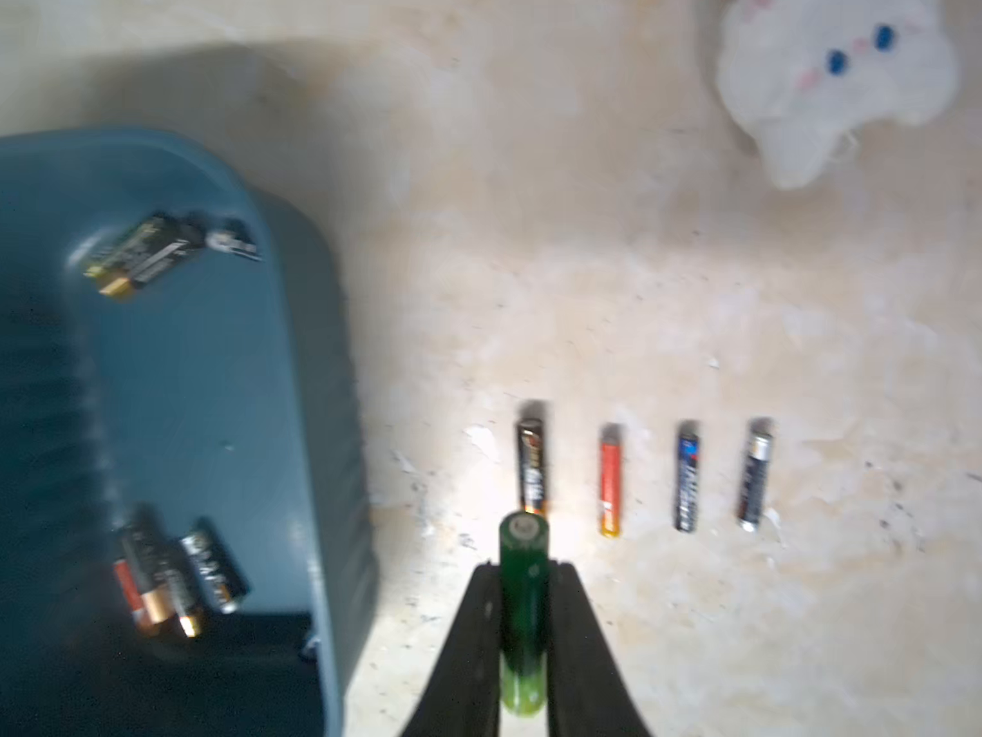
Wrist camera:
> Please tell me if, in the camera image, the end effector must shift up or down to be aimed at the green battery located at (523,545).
Direction: up.
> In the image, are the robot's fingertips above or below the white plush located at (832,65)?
The robot's fingertips appear below the white plush located at (832,65) in the image.
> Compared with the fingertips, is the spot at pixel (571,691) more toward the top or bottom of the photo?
The spot at pixel (571,691) is closer to the bottom edge than the fingertips.
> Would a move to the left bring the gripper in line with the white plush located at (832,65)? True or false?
false
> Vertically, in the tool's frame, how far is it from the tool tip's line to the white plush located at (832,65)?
You need 101mm up.
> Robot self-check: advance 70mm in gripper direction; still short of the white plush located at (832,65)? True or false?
true
